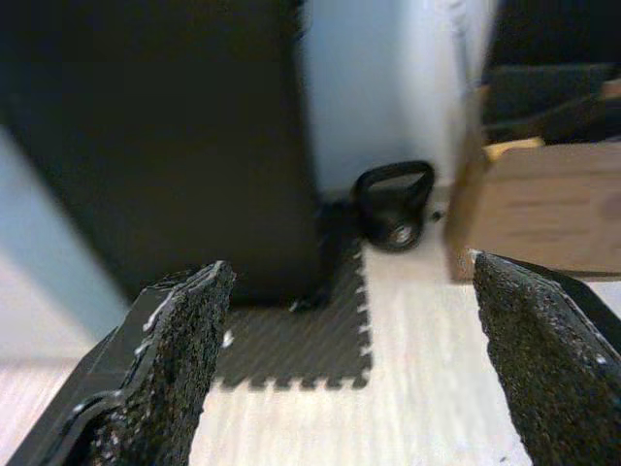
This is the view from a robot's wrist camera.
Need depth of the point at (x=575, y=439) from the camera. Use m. 0.07 m
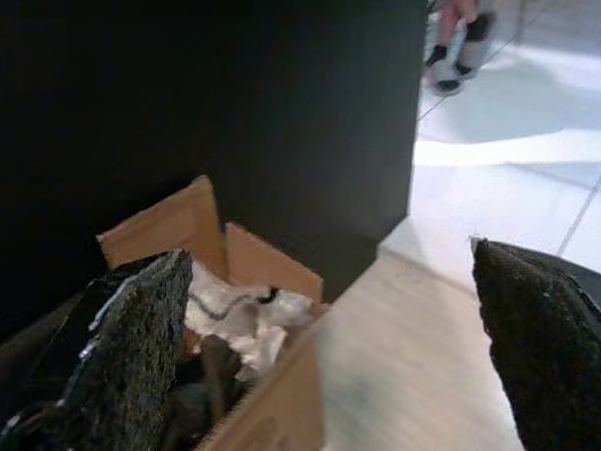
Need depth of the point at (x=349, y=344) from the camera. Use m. 0.90 m
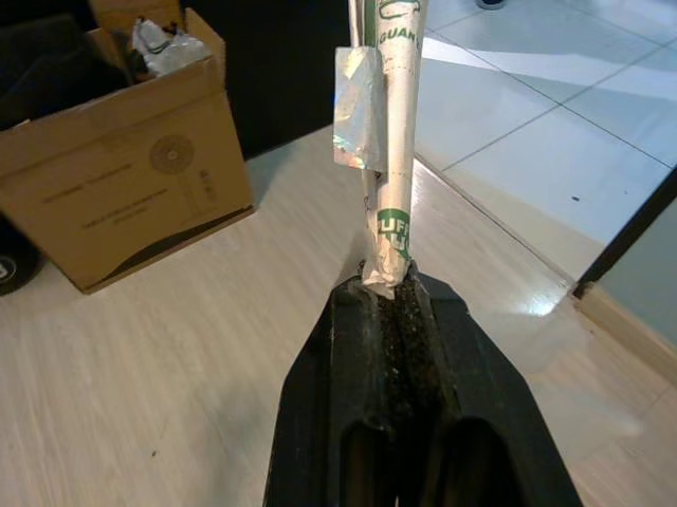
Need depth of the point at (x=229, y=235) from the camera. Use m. 0.97 m
